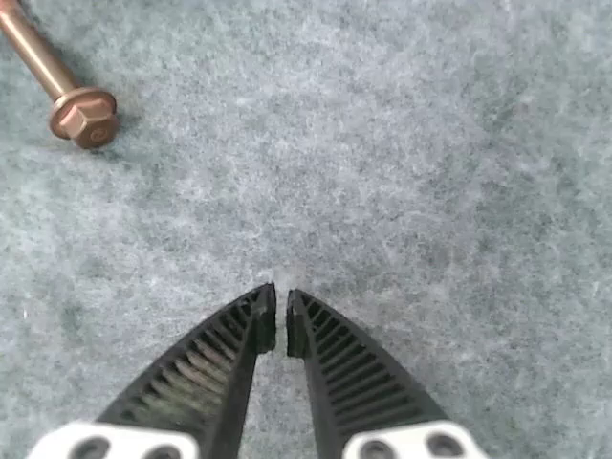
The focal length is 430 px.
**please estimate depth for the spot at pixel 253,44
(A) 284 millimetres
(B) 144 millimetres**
(B) 144 millimetres

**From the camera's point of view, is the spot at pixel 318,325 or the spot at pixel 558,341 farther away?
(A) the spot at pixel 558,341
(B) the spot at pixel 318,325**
(A) the spot at pixel 558,341

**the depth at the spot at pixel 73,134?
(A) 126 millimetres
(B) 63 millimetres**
(A) 126 millimetres

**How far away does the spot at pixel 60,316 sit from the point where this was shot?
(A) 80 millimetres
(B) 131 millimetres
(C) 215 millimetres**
(B) 131 millimetres

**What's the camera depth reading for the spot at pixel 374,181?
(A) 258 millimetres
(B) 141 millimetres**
(B) 141 millimetres

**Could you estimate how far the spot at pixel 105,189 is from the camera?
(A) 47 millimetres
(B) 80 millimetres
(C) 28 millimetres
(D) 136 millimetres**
(D) 136 millimetres

